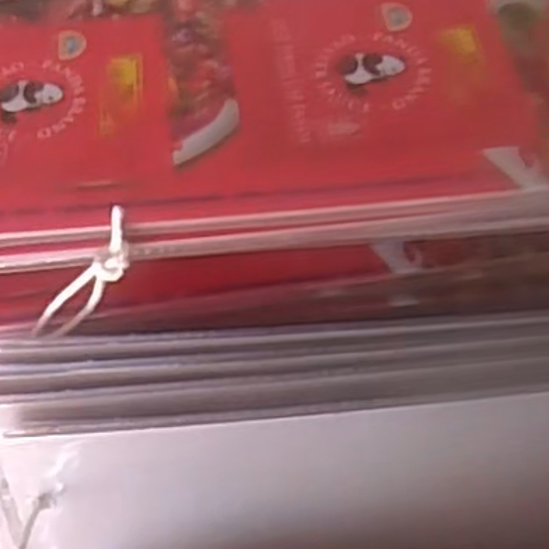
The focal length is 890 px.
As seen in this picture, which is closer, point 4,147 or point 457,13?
point 4,147

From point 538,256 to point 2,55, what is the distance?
0.18 meters

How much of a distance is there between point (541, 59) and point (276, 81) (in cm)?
8.3

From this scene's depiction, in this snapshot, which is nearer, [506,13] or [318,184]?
[318,184]

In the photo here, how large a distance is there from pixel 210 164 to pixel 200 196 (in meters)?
0.01

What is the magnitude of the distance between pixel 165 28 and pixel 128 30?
1.3 cm

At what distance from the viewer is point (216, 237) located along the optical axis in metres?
0.25

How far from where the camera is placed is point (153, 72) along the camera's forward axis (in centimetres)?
28.0

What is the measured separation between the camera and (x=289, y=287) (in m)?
0.29

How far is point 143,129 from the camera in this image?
266mm

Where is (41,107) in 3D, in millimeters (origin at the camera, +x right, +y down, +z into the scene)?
(-72, -52, 269)

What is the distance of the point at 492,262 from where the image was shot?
0.29m

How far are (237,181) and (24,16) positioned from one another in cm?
10.3

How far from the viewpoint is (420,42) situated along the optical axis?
0.942 feet

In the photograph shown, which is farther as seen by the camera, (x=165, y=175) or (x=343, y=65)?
(x=343, y=65)

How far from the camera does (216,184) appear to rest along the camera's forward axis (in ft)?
0.84

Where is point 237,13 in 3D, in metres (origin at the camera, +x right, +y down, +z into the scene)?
(-0.012, -0.088, 0.295)

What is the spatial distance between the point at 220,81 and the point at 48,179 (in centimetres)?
6.4

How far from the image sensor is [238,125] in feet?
0.88

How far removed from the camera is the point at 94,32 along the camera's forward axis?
0.29 meters

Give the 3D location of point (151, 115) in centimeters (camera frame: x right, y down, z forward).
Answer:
(-3.7, -4.9, 26.9)
